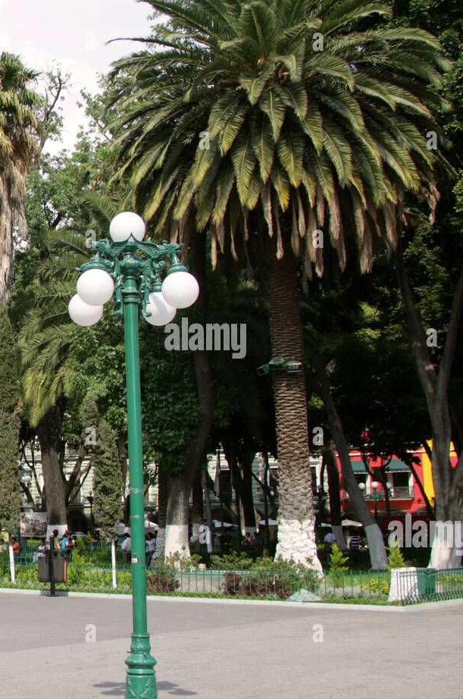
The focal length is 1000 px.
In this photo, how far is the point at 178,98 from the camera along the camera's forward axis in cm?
2366

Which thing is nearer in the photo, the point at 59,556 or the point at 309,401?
the point at 59,556

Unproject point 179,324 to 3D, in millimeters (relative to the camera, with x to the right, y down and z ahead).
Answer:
(-1409, -662, 26950)

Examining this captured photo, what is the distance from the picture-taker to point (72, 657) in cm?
1361

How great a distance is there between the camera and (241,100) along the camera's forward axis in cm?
2176

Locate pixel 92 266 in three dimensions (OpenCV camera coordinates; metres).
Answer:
(-1.30, -0.78, 9.37)

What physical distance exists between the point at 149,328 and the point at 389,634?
13.8 metres

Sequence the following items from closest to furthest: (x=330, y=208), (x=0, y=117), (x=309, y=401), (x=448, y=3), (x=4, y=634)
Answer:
(x=4, y=634)
(x=330, y=208)
(x=448, y=3)
(x=0, y=117)
(x=309, y=401)

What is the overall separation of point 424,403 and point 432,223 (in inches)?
411

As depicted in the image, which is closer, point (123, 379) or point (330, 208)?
point (330, 208)

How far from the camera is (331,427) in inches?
1155

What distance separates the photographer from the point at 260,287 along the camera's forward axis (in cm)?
2971

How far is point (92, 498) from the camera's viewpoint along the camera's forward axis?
44953 millimetres

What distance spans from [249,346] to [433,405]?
6.79 metres

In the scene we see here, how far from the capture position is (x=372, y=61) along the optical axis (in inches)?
903

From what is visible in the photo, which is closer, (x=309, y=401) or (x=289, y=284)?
(x=289, y=284)

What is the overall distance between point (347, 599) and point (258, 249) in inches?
353

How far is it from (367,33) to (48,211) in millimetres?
20866

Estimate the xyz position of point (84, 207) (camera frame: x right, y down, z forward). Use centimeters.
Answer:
(-455, -439, 3096)

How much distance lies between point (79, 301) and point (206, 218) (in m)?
12.4

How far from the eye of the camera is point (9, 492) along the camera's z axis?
110ft

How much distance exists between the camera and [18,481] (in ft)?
114

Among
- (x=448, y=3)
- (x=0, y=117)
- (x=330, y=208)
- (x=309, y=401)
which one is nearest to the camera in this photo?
(x=330, y=208)
